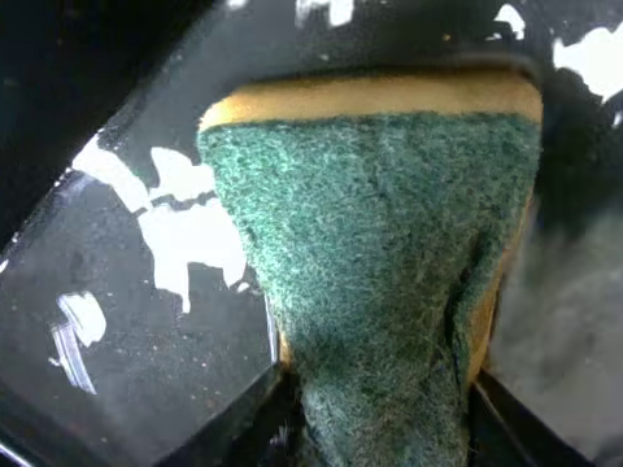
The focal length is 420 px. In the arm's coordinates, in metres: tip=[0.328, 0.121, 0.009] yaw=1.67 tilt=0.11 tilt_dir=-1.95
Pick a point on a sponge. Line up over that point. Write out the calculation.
Sponge: at (373, 166)
Where the gripper would land: (373, 386)
Offset right in the image ≈ 0.000 m
Offset up in the image ≈ 0.051 m
Image right, in the arm's axes = (cos(yaw), sin(yaw)) = (cos(1.67), sin(1.67)) = (-0.099, 0.995)
Image up, in the arm's axes = (-sin(yaw), cos(yaw)) = (-0.995, -0.099)
Move = offset right × image right + offset up × image up = 0.000 × (-0.099, 0.995) + 0.051 × (-0.995, -0.099) = (-0.051, -0.005) m
Goal = tip + move = (0.328, 0.121) + (-0.051, -0.005) = (0.277, 0.116) m
Length of the move = √((-0.051)² + (-0.005)²) = 0.051 m
Already lined up (within 0.02 m)? 0.051 ≥ 0.02, so no
